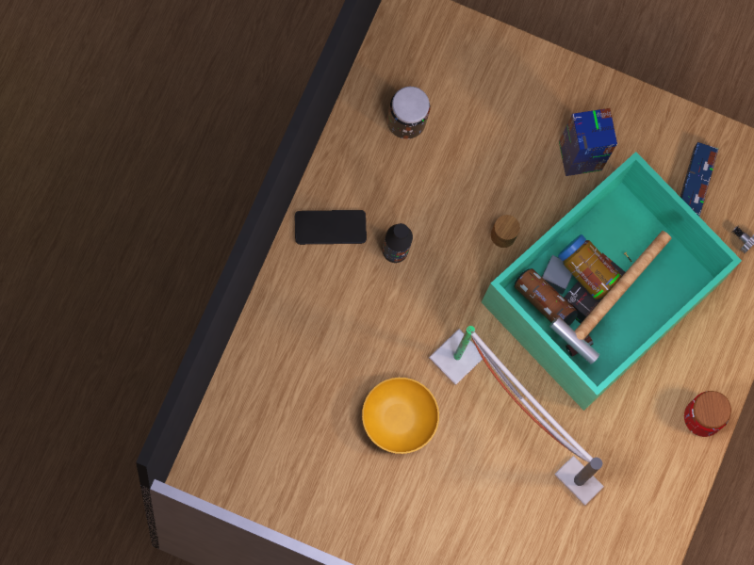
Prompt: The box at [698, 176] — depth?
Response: 490 centimetres

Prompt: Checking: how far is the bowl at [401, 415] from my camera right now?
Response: 478 centimetres

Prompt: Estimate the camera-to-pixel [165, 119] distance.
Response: 559 centimetres

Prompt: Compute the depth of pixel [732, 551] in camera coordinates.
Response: 544 centimetres

